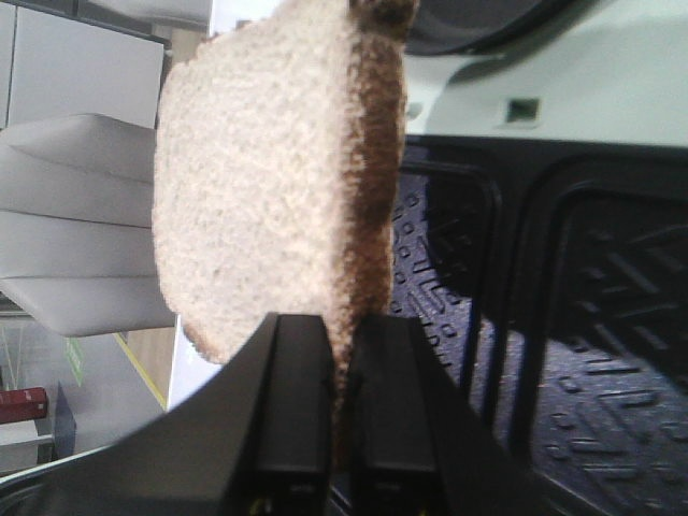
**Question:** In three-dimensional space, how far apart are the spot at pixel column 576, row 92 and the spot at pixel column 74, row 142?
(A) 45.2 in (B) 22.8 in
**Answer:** A

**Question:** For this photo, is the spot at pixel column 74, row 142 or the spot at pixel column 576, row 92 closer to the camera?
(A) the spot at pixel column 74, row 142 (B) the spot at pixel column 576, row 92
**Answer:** B

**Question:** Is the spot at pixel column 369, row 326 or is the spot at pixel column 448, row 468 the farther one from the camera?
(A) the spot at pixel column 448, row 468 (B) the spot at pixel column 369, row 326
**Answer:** B

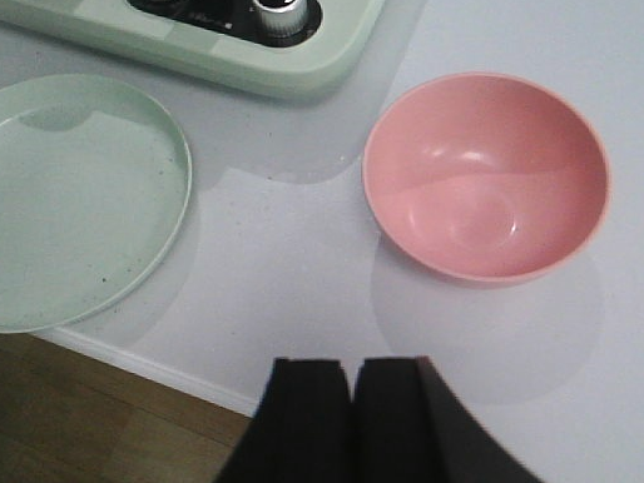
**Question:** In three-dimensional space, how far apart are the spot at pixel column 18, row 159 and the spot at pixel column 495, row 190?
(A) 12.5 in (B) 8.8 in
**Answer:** A

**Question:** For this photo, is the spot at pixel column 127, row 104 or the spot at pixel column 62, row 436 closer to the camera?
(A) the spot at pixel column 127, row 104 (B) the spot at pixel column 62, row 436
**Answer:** A

